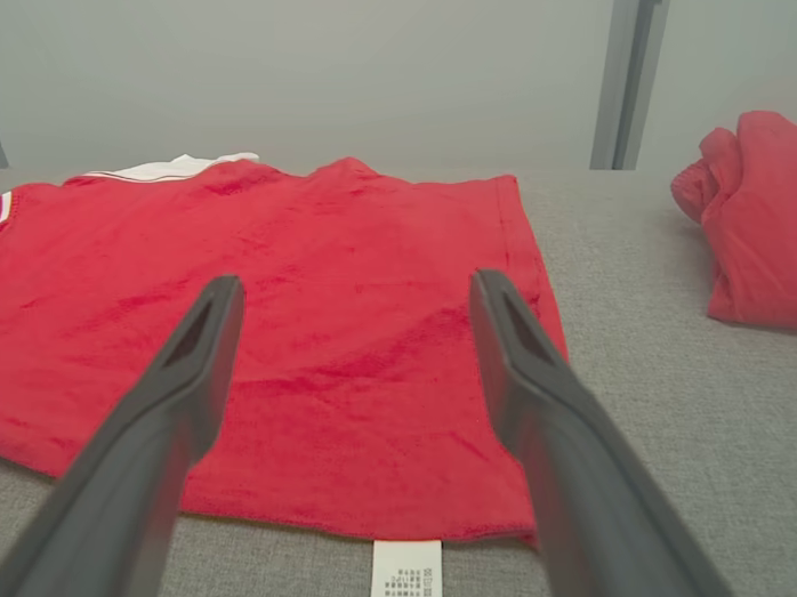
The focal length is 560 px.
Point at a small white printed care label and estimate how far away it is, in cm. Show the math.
Pixel: (408, 561)
Opposite edges: (372, 573), (441, 573)
Size in the image = 441 - 372 = 69 px
Actual size ~ 2.4 cm
Distance from the camera = focal length * actual size / size in the image = 560 * 2.4 / 69 = 19.5 cm
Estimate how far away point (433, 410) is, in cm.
24.9
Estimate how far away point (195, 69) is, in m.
0.825
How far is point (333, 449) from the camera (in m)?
0.236
